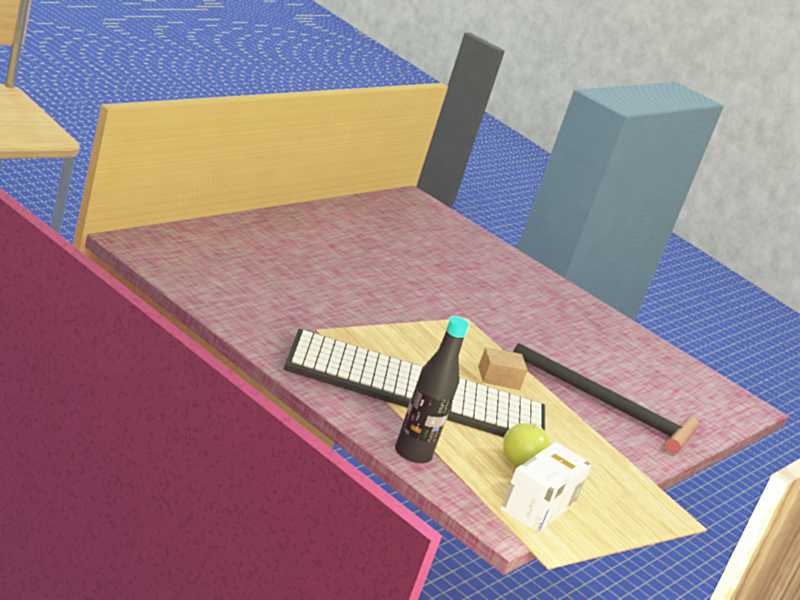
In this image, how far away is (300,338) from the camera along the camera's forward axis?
7.316ft

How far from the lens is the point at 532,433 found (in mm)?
2064

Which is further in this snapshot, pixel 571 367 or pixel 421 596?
pixel 421 596

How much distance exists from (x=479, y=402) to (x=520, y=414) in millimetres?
71

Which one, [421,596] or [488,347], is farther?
[421,596]

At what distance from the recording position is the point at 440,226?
2879 millimetres

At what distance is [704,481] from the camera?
3909 mm

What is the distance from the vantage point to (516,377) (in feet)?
7.573

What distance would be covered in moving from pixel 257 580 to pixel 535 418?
58.8 cm

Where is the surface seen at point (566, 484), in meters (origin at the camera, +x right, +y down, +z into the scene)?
(0.240, 0.266, 1.955)

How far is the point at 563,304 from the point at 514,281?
0.362 ft

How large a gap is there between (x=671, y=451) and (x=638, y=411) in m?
0.097

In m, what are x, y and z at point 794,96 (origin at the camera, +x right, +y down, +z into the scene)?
(1.530, -0.789, 5.253)

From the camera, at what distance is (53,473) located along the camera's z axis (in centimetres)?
212.4

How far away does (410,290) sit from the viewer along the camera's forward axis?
2.556 meters

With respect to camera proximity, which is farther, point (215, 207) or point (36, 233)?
point (215, 207)

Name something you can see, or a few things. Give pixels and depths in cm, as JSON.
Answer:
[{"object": "hammer", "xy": [614, 399], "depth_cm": 235.1}]

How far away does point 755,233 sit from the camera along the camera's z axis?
214.03 inches
